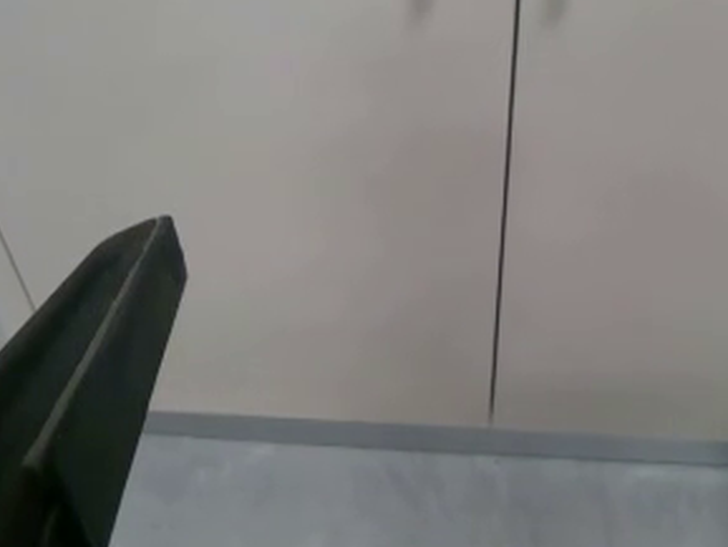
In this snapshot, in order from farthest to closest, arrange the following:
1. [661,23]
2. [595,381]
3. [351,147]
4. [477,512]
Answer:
[477,512] → [595,381] → [351,147] → [661,23]

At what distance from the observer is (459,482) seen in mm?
865

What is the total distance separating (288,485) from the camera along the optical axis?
0.88 meters

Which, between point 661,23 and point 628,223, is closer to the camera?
point 661,23

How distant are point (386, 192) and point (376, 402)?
0.24 m

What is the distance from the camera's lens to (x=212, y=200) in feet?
2.01

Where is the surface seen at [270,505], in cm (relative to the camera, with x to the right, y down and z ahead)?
(-9.6, 24.2, 86.1)

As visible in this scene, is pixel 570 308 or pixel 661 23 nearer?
pixel 661 23

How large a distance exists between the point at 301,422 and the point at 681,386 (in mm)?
400

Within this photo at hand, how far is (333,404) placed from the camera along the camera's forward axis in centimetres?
76.4

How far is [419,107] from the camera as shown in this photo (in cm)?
53.4

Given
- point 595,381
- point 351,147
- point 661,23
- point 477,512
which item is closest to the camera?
point 661,23

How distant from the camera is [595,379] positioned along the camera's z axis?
0.70 meters

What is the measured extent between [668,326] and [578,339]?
73 millimetres

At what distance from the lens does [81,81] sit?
0.56 meters

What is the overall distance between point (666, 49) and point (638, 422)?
0.38m

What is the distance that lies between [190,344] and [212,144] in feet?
0.72

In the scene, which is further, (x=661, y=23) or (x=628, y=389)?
(x=628, y=389)

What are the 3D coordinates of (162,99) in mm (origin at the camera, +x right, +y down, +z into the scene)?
(-133, -116, 558)

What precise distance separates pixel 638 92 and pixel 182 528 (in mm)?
619

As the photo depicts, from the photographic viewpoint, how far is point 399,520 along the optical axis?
0.84 meters

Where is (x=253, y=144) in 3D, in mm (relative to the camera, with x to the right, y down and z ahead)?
(-75, -88, 572)

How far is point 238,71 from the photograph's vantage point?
1.753ft
